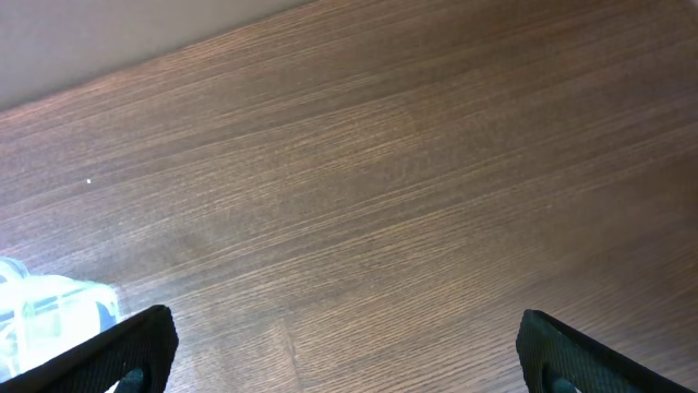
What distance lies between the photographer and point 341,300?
0.952 feet

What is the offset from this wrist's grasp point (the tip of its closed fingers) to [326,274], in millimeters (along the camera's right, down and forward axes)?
(-16, 31, 202)

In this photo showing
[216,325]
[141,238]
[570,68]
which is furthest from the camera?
[570,68]

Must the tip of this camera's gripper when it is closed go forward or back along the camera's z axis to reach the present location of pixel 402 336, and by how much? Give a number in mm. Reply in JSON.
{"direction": "forward", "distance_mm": 186}

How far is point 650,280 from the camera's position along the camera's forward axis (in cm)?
28.8

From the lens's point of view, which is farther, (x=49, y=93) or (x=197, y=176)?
(x=49, y=93)

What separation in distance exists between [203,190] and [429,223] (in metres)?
0.203

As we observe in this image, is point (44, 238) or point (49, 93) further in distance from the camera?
point (49, 93)

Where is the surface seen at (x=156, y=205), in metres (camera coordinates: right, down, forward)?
(-0.170, 0.009, 0.317)

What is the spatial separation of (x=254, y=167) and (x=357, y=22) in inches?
7.35

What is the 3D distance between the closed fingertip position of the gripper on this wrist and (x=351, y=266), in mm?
204

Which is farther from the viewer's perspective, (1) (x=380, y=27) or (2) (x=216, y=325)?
(1) (x=380, y=27)

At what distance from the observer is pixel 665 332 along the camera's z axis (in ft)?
0.907

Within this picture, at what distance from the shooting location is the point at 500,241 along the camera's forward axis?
30.0 centimetres

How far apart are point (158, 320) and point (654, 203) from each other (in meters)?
0.385

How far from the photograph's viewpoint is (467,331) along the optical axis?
0.922ft

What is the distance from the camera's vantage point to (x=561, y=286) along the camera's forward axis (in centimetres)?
28.8

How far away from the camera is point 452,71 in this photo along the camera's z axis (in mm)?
348

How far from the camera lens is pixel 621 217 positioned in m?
0.303

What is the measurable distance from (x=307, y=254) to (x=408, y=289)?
8.9 centimetres

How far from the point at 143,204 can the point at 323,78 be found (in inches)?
8.08

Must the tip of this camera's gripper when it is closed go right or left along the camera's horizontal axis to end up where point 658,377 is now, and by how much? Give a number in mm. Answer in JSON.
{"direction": "right", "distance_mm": 54}

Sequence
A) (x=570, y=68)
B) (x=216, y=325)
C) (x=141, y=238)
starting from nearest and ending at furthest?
(x=216, y=325), (x=141, y=238), (x=570, y=68)

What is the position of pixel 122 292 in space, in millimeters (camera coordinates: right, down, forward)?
(-189, 82, 296)

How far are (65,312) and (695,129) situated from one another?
0.578 m

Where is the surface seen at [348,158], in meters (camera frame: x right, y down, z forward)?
(0.002, -0.033, 0.324)

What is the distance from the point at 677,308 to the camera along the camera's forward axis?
0.281 meters
